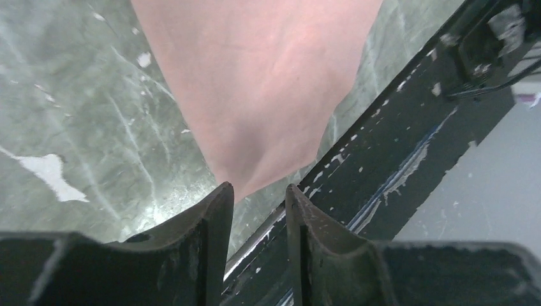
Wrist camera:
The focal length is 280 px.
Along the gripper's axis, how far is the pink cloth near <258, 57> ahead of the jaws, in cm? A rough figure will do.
Approx. 8 cm.
